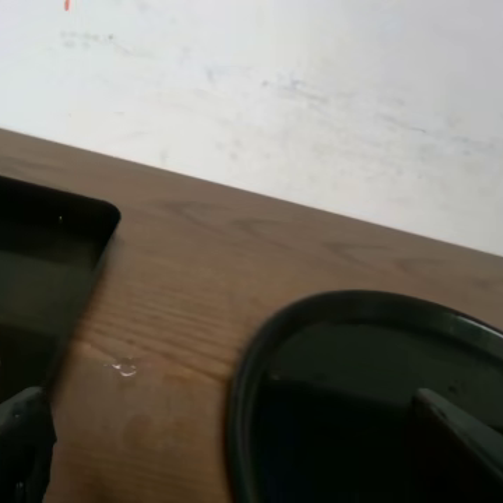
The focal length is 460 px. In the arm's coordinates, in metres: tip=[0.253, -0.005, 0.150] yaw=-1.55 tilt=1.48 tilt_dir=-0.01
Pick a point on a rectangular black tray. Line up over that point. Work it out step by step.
Rectangular black tray: pixel (18, 235)
Spot straight below the gripper: below the picture
Error right in the picture: about -0.145 m
Error up in the picture: about 0.281 m
Picture right, in the arm's axes = (cos(yaw), sin(yaw)) = (cos(-1.55), sin(-1.55)) = (0.021, -1.000)
Picture up, in the arm's axes = (-sin(yaw), cos(yaw)) = (1.000, 0.021)
Move = error right * picture right + error up * picture up = -0.145 * (0.021, -1.000) + 0.281 * (1.000, 0.021) = (0.278, 0.151) m
Goal = tip + move = (0.253, -0.005) + (0.278, 0.151) = (0.531, 0.146) m
Distance to move = sqrt(0.278^2 + 0.151^2) = 0.316 m
Lined up already (within 0.02 m)? 0.316 >= 0.02, so no
